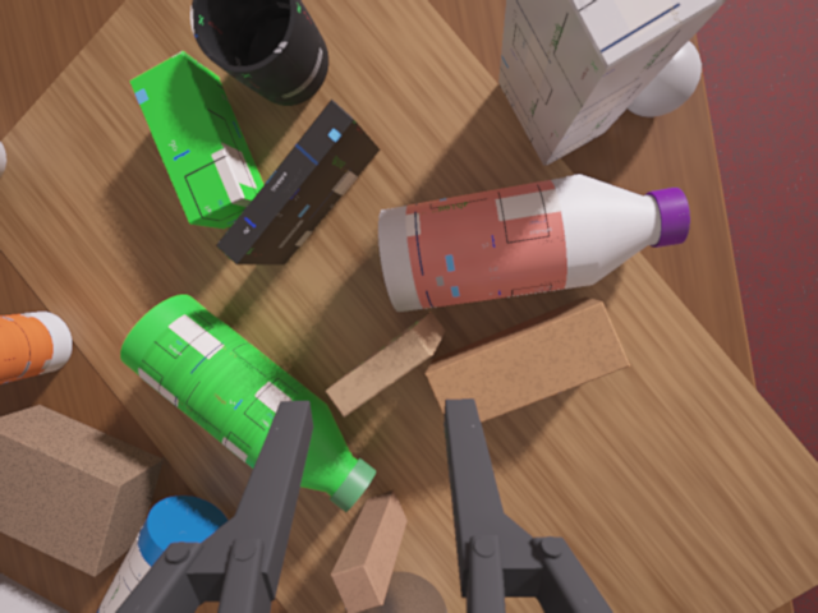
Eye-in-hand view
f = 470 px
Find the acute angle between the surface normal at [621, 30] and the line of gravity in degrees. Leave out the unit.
0
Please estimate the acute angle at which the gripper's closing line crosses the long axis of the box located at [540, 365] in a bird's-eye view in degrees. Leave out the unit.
23
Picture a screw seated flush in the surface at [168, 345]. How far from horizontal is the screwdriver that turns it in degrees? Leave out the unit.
68
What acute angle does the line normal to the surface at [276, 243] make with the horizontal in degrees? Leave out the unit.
0
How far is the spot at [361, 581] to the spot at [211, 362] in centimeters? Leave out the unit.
14.6
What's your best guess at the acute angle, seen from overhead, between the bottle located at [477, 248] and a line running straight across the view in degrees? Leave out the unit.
9
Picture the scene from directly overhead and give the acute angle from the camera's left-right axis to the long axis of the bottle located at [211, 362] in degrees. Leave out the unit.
37
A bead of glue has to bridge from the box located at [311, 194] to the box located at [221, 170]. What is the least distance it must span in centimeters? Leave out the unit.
1.6
